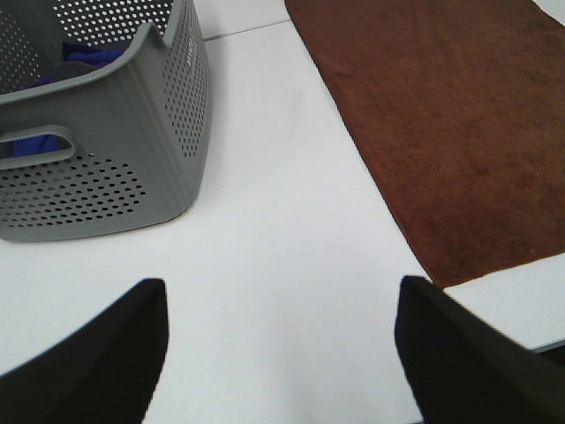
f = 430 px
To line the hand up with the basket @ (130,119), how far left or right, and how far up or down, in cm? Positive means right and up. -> (-11.8, 0.2)
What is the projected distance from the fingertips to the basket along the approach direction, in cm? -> 25.1
